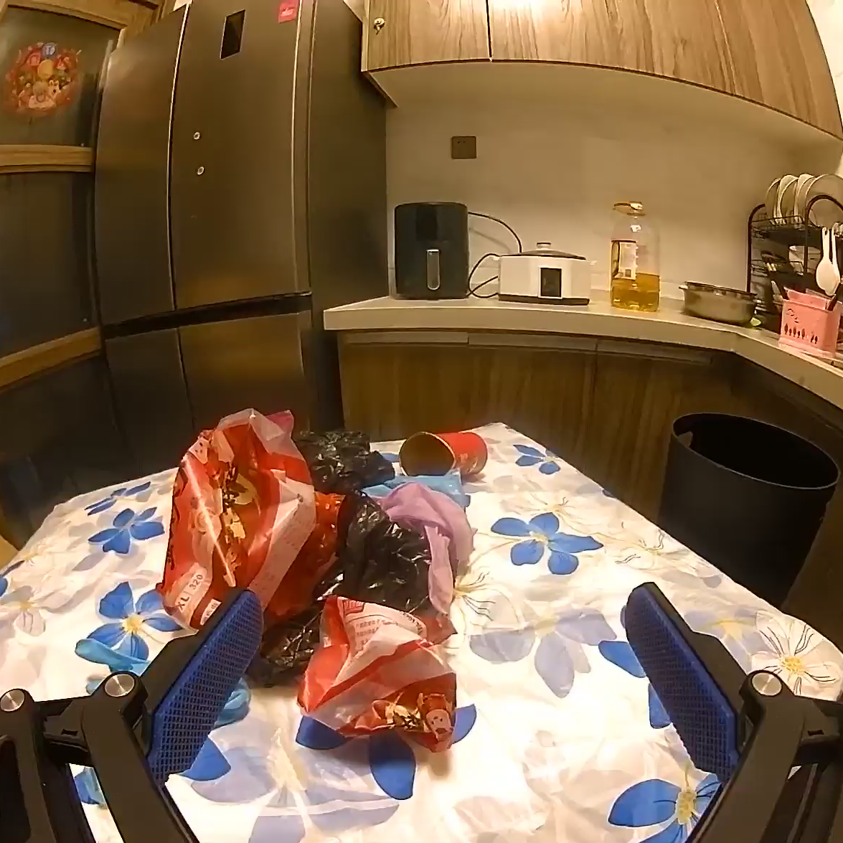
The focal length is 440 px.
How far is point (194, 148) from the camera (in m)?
0.72
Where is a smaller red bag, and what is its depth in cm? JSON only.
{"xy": [373, 675], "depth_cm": 20.3}
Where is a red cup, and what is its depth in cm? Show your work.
Position in the image: (425, 455)
Edges: (399, 454), (487, 454)
Size in the image = 487 - 399 = 88 px
Physical size: about 10.2 cm
Distance from the camera = focal length * physical size / size in the image = 440 * 10.2 / 88 = 51.0 cm
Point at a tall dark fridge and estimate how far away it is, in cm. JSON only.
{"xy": [242, 196], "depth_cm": 77.0}
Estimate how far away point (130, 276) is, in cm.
88.9
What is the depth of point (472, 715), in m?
0.24
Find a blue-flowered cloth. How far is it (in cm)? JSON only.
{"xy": [569, 791], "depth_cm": 18.6}
